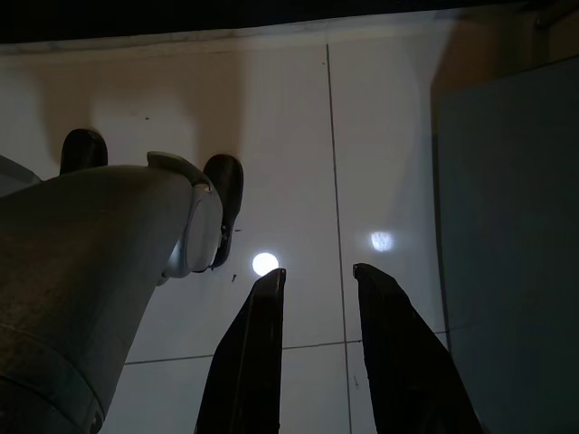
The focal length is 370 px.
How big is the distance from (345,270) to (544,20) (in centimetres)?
51.7

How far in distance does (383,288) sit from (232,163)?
52.0 cm

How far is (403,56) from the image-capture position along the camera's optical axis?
0.597 metres

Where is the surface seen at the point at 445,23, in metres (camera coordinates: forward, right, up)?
(0.591, 0.252, 0.306)

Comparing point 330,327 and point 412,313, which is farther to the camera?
point 330,327

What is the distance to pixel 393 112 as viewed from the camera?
61.2cm

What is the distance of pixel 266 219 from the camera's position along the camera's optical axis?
63.4 cm

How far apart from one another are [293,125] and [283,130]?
1.9 cm

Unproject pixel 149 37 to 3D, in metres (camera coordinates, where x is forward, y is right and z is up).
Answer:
(0.573, -0.220, 0.275)

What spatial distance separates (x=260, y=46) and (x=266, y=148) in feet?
0.528

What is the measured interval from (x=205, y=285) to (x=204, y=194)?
14.41 inches

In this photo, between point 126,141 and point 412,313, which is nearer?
point 412,313

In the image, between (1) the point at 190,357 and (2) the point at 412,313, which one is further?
(1) the point at 190,357

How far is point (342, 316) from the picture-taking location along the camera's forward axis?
664 mm

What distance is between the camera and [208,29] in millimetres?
574

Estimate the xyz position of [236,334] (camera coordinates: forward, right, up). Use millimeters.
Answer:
(80, -12, -26)

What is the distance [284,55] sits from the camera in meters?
0.588

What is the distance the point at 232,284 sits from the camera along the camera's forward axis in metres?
0.646

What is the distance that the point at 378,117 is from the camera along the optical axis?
0.612m

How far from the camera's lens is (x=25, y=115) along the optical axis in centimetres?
59.1

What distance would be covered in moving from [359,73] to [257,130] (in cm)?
19.1
